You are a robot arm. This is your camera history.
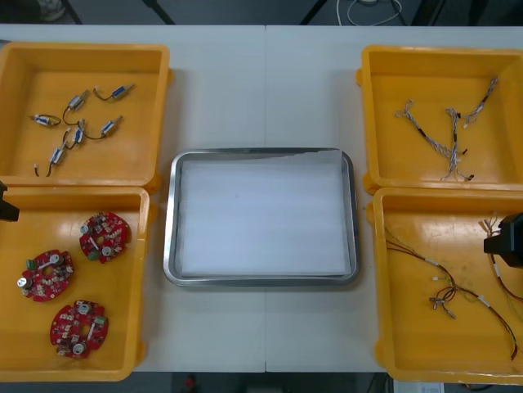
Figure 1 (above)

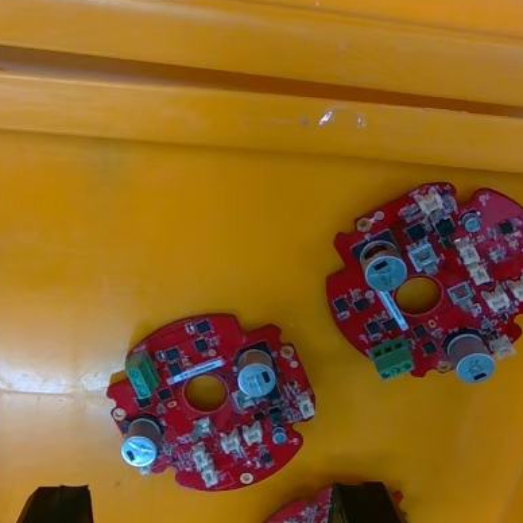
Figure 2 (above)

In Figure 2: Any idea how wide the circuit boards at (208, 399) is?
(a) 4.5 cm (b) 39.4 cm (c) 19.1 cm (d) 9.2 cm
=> (d)
